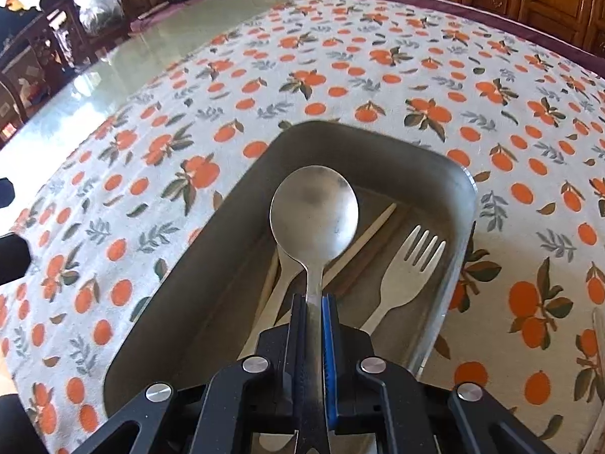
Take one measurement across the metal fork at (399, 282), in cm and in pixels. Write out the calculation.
Physical size ~ 2.3 cm
Edge pixels: (384, 273), (417, 294)
Apparent size = sqrt((417 - 384)**2 + (294 - 273)**2) = 39 px
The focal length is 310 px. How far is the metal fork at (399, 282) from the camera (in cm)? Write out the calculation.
Distance from the camera = focal length * physical size / apparent size = 310 * 2.3 / 39 = 18.3 cm
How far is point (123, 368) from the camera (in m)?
0.119
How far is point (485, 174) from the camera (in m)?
0.222
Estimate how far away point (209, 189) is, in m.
0.240
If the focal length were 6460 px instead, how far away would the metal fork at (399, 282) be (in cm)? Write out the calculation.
Distance from the camera = focal length * physical size / apparent size = 6460 * 2.3 / 39 = 381.0 cm
